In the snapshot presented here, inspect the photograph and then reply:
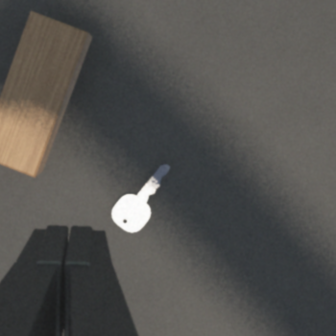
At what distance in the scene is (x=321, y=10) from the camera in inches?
14.31

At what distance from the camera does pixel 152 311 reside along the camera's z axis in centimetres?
38.8

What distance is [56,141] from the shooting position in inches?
14.42

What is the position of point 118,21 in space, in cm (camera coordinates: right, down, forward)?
(-3.4, -10.1, 35.7)

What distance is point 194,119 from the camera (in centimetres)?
36.9

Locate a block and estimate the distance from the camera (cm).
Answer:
[36,94], 33.0 cm

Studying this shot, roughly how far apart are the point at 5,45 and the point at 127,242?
6.46 inches

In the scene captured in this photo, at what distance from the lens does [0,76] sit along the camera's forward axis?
35.7 centimetres

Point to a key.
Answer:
(137,204)

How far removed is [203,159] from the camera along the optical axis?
1.227 ft

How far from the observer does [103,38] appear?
1.174 feet

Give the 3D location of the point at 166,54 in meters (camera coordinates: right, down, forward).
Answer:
(-0.001, -0.079, 0.362)

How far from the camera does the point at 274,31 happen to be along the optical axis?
364 mm
